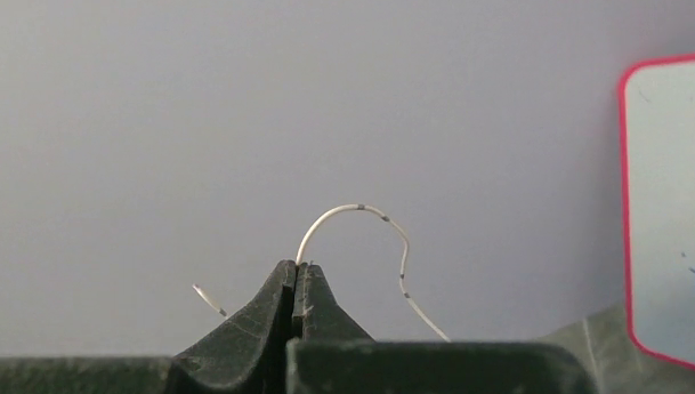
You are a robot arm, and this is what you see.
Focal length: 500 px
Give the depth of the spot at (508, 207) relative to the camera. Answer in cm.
53.3 centimetres

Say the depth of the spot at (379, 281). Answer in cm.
57.0 centimetres

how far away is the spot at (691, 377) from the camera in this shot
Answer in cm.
50.9 centimetres

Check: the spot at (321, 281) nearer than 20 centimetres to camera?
Yep

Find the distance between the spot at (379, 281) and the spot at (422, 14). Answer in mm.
290 millimetres

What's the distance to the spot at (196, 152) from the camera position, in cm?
47.8 centimetres

